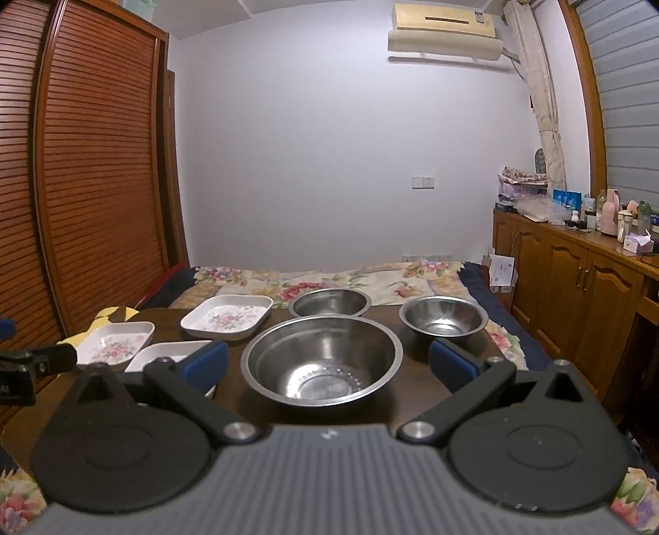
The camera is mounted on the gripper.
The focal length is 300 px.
Q: Taking depth into account, what's the distance between point <216, 36> and the big steel bowl located at <322, 364>? Tell me briefly.
A: Around 2.81m.
Q: Can you tell me which is farther away, the big steel bowl located at <322, 364> or point <470, 136>? Answer in a sentence.
A: Point <470, 136> lies farther out.
Q: Looking at this photo, what's the depth of point <421, 75>? Tell me briefly.
A: Approximately 1.90m.
Q: Find the depth of point <409, 180>. Tell me briefly.
A: 2.15m from the camera.
